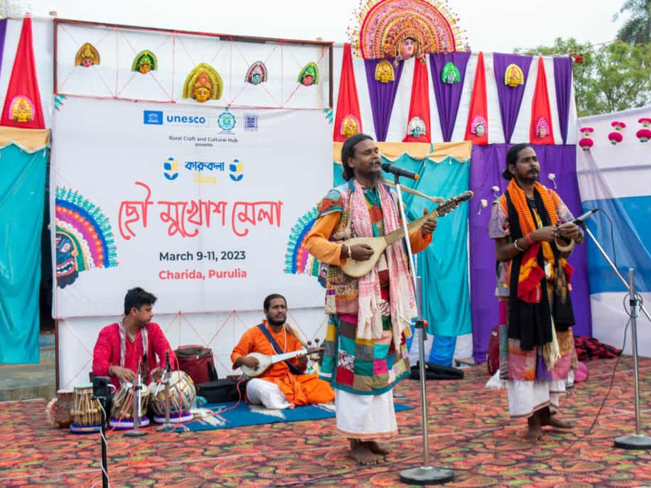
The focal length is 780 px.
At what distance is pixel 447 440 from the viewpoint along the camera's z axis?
4.78 metres

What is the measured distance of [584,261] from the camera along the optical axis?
879 cm

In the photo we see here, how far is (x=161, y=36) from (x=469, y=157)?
3374 millimetres

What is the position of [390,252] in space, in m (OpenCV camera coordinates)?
(0.35, 0.05, 4.26)

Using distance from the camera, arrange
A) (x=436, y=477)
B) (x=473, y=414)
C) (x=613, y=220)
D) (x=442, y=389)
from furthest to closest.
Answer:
1. (x=613, y=220)
2. (x=442, y=389)
3. (x=473, y=414)
4. (x=436, y=477)

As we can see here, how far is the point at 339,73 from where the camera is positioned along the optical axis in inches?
311

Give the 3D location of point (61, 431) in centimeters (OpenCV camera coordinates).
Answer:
(-188, 134, 558)

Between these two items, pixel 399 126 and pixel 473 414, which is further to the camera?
pixel 399 126

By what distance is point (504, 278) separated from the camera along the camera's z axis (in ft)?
15.6

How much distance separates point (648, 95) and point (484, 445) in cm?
2047

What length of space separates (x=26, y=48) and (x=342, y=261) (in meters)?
4.19

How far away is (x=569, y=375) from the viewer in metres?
6.82

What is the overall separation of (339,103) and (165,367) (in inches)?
137

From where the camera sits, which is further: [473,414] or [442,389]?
[442,389]

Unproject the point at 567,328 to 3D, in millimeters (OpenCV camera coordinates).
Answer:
(1437, 501, 4652)

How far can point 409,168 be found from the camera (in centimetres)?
794

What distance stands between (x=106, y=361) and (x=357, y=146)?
8.63ft

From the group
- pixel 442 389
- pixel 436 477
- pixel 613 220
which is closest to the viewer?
pixel 436 477

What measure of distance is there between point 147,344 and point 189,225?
162 centimetres

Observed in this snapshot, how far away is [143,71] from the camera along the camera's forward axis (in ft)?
23.6

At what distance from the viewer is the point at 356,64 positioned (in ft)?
26.2

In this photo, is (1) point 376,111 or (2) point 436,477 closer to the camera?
(2) point 436,477

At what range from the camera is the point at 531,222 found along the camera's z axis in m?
4.63
